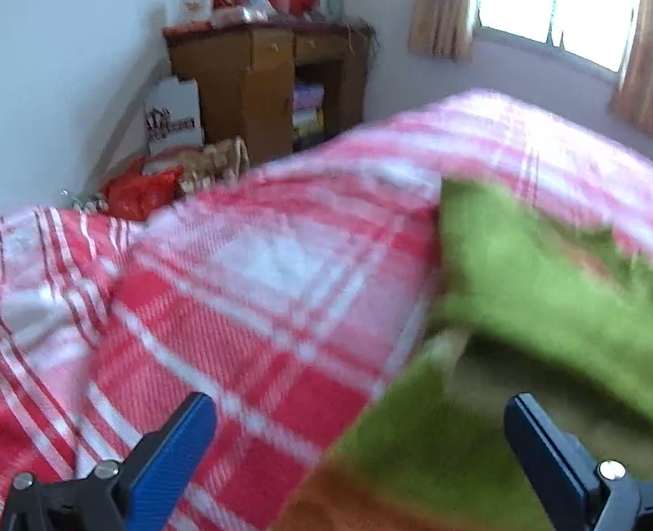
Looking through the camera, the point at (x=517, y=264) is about 18.1 cm away.
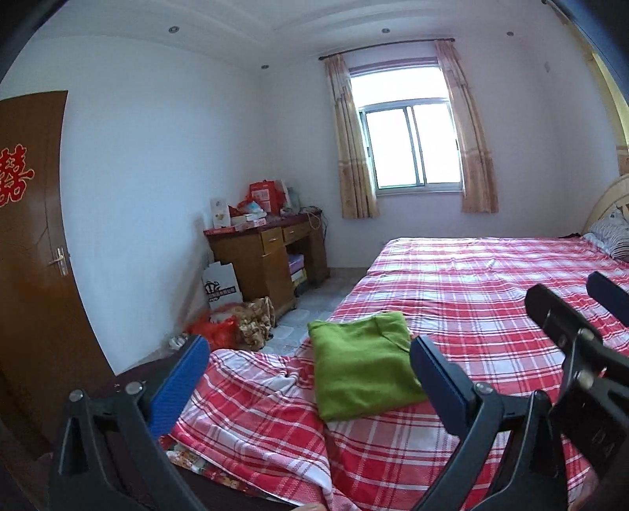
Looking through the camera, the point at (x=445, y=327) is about 49.1 cm away.
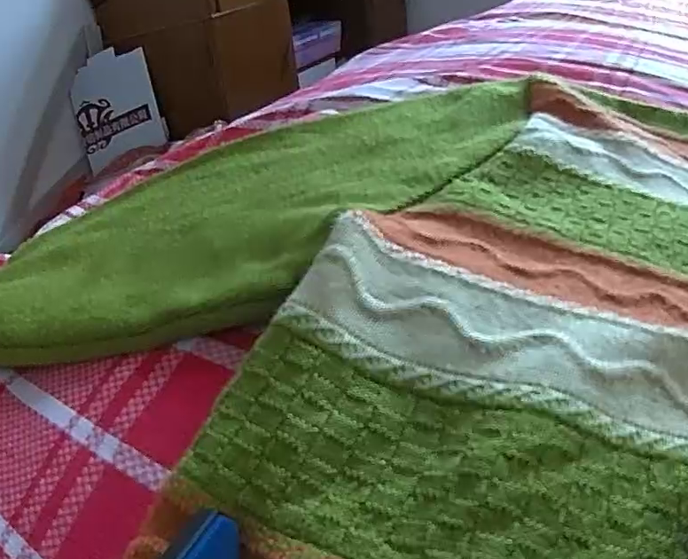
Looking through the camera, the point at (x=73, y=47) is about 144.9 cm away.
